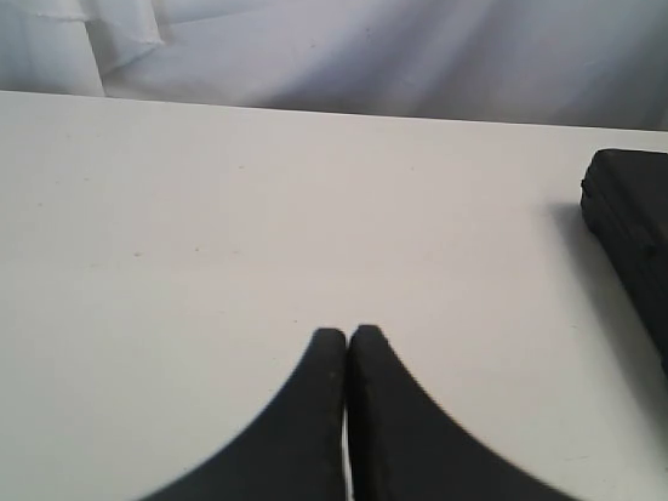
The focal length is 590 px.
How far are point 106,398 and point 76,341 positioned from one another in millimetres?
54

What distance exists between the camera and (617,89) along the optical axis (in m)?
0.863

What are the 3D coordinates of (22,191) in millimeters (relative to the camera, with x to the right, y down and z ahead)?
(-265, -51, 516)

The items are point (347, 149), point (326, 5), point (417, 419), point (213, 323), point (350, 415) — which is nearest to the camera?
point (417, 419)

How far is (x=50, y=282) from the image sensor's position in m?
0.418

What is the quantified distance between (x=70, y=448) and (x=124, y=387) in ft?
0.141

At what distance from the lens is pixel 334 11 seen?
0.789 metres

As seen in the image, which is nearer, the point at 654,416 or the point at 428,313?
the point at 654,416

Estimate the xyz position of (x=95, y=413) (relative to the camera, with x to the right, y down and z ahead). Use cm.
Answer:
(-12.9, 8.8, 33.0)

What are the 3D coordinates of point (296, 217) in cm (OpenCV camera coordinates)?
(-3.1, -2.7, 49.7)

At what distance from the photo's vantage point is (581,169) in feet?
1.939

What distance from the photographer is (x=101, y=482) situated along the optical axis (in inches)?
11.68

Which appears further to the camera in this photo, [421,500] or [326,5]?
[326,5]

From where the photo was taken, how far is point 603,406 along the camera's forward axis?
34.6cm

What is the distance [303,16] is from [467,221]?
0.436m

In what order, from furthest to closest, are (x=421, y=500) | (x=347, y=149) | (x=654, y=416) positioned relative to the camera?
(x=347, y=149) > (x=654, y=416) > (x=421, y=500)

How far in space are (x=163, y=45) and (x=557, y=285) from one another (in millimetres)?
638

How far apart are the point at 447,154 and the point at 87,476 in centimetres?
44.0

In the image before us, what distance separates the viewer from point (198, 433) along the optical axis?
321 mm

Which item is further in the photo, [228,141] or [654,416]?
[228,141]

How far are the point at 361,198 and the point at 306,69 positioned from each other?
1.247 feet

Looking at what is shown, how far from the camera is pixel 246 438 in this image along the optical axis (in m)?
0.076

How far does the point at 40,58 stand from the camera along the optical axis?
0.777 meters
